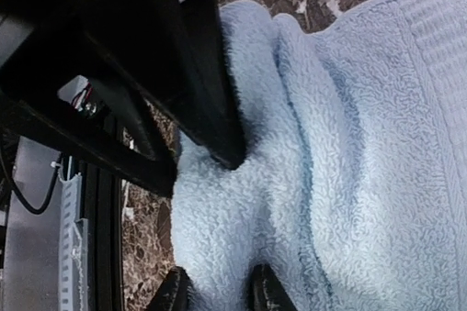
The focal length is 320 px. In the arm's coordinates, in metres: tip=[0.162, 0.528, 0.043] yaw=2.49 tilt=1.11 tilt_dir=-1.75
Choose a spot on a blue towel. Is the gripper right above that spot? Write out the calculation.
Blue towel: at (376, 188)
Where the gripper would land: (220, 279)
Gap right in the image ~ 0.048 m
Gap up in the image ~ 0.024 m
Image right, in the arm's axes = (cos(yaw), sin(yaw)) = (cos(2.49), sin(2.49)) = (-0.795, 0.606)
Image up, in the arm's axes = (-sin(yaw), cos(yaw)) = (-0.606, -0.795)
Move = gap right * image right + gap up * image up = 0.048 * (-0.795, 0.606) + 0.024 * (-0.606, -0.795) = (-0.053, 0.010) m
New position = tip + move = (0.162, 0.528) + (-0.053, 0.010) = (0.109, 0.538) m
Length of the move = sqrt((-0.053)**2 + 0.010**2) = 0.054 m
Lined up (within 0.02 m)? 0.054 >= 0.02, so no
